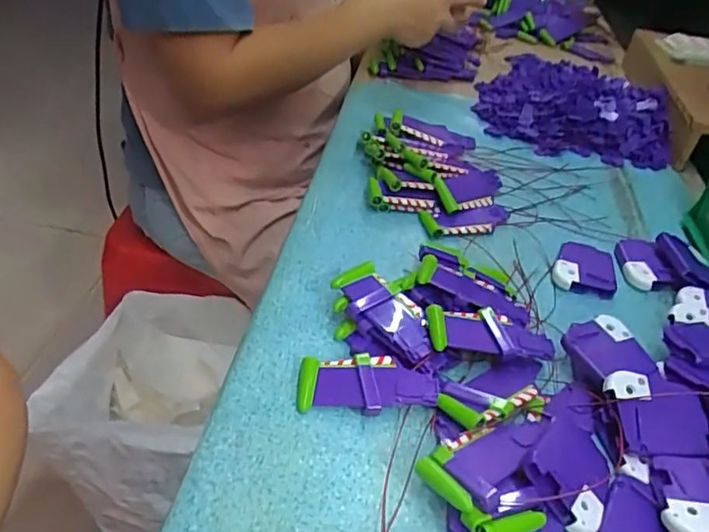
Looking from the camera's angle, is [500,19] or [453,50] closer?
[453,50]

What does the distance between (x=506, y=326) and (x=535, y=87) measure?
1.290 feet

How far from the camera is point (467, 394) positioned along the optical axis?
35.4 centimetres

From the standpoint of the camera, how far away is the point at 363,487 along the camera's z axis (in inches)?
12.67

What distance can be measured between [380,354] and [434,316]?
0.156 ft

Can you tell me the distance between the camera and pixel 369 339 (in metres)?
0.391

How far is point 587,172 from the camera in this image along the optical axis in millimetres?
600

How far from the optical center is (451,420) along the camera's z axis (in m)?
0.345

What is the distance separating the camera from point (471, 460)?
12.70 inches

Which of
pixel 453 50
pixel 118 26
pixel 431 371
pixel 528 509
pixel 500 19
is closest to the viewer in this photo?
pixel 528 509

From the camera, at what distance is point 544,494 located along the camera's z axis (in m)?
0.298

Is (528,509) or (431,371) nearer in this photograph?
(528,509)

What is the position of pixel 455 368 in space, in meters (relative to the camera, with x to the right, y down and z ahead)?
(0.070, 0.072, 0.382)

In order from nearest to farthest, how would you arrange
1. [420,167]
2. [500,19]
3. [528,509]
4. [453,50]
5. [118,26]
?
[528,509]
[420,167]
[118,26]
[453,50]
[500,19]

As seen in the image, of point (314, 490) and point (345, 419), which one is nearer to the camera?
point (314, 490)

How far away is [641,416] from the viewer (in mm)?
335

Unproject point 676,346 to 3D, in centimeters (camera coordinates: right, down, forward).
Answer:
(22.6, 5.7, 37.8)

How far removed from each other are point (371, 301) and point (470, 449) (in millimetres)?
123

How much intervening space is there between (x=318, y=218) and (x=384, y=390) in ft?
0.668

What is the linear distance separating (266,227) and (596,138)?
42.5 cm

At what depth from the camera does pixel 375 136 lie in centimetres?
59.3

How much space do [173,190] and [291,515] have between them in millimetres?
559

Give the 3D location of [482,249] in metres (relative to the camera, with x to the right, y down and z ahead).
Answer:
(0.113, -0.015, 0.484)
